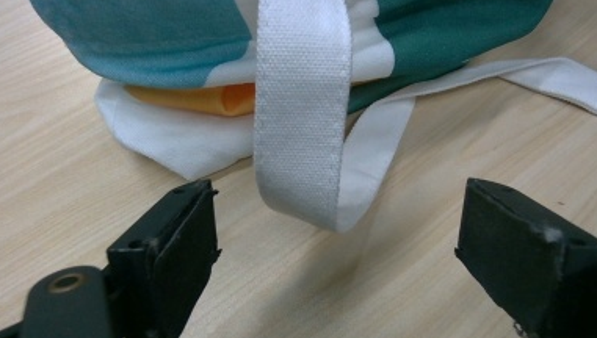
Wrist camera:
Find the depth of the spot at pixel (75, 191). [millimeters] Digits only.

173

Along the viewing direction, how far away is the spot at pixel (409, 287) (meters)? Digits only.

0.135

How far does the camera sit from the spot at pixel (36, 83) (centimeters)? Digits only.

21.7

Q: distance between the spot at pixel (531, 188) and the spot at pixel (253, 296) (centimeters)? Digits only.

13.5

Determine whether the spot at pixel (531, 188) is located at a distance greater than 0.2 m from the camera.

No.

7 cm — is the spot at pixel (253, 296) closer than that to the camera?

No.

